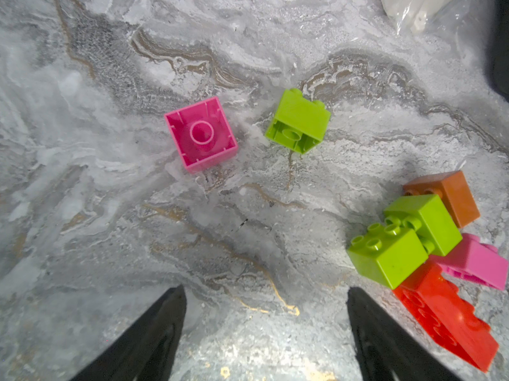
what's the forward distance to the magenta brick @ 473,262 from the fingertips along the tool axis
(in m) The magenta brick @ 473,262 is 0.037 m ahead.
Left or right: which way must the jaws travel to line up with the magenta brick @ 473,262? Right.
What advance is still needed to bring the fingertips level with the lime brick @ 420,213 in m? Looks like 0.047 m.
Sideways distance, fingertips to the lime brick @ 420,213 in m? It's 0.096 m right.
